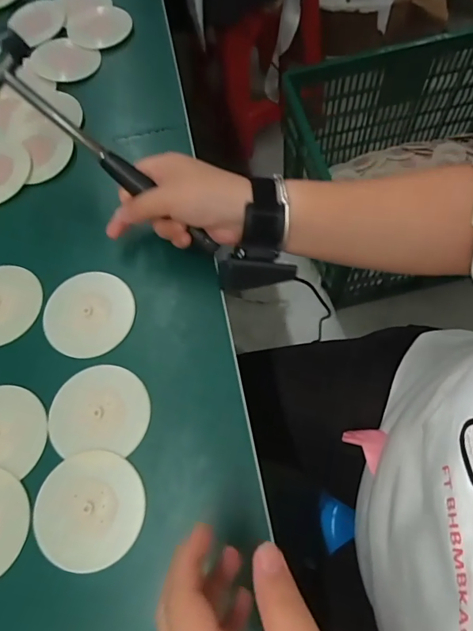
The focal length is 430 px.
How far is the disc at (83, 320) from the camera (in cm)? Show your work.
Edge pixels: (43, 315), (135, 315)
True size ≈ 8.8 cm
Apparent size = 135 - 43 = 92 px
Depth = focal length · true size / apparent size = 430 · 8.8 / 92 = 41.1 cm
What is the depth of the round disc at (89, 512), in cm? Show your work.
Edge pixels: (89, 451), (89, 573)
True size ≈ 9.6 cm
Apparent size = 573 - 451 = 122 px
Depth = focal length · true size / apparent size = 430 · 9.6 / 122 = 33.8 cm
